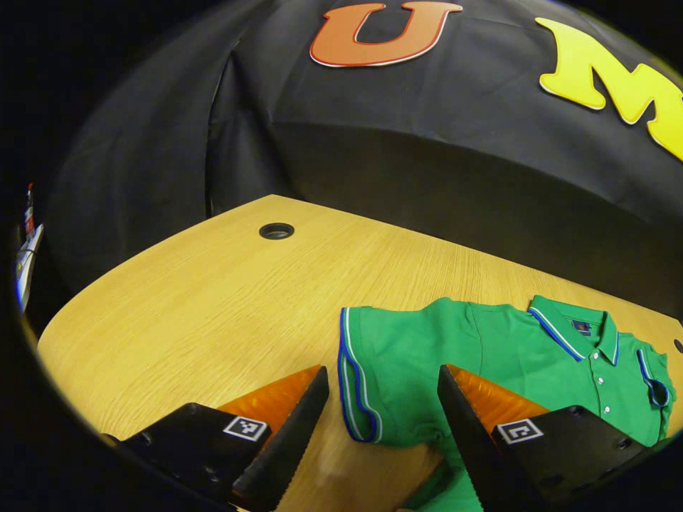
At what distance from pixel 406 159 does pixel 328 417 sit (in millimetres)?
374

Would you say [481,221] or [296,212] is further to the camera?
[296,212]

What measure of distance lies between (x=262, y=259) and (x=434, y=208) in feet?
0.893

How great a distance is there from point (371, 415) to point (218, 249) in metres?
0.293

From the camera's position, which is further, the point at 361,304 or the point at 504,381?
the point at 361,304

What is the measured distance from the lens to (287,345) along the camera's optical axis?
0.584 feet

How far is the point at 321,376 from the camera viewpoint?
128 millimetres

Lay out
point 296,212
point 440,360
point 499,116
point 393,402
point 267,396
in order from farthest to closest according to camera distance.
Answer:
point 296,212 > point 499,116 > point 440,360 > point 393,402 > point 267,396

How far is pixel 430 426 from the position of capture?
111mm

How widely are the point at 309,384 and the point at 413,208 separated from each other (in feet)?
1.083

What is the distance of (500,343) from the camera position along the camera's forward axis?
175 mm

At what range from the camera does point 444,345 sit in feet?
0.575

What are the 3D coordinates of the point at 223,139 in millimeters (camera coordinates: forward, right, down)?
(441, -307, -320)

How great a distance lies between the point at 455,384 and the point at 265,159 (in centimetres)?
51.9

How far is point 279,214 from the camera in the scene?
40.6 centimetres

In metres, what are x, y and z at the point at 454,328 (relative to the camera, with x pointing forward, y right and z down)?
(0.191, 0.107, 0.081)

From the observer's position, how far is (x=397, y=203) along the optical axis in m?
0.365

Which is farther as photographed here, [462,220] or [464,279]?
[462,220]

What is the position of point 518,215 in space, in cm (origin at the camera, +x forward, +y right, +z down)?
(27.0, 26.9, -7.4)

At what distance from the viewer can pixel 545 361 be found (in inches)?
5.63

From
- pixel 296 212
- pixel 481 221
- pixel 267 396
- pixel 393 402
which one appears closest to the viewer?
pixel 267 396

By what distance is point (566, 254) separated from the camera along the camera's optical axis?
24.6 cm

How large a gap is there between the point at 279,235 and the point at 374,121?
253 millimetres
